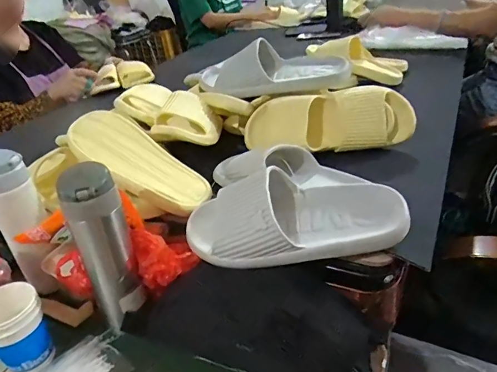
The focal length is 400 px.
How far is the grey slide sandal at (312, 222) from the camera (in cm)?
48.3
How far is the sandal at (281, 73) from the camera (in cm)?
74.6
